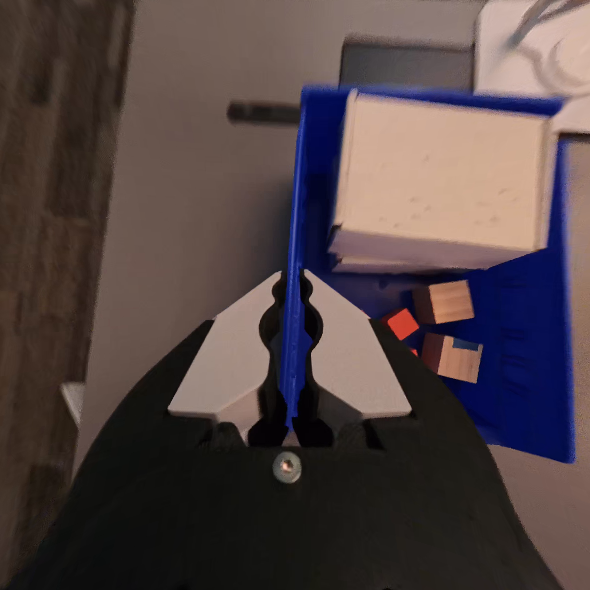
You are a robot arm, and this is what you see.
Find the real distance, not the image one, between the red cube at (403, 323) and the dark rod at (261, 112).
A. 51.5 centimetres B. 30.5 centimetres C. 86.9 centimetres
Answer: B
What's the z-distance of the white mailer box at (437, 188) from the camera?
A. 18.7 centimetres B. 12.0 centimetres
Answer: A
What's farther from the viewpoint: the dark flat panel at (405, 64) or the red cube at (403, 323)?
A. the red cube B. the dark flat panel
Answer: B
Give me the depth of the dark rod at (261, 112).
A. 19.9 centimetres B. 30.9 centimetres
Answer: B
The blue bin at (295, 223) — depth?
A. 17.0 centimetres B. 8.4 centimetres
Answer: A
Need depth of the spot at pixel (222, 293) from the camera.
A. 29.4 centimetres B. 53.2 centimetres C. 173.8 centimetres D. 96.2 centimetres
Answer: A
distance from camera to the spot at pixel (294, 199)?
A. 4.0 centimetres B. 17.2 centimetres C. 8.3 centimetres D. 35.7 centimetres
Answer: B
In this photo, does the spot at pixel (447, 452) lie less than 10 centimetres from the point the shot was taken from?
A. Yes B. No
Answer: A
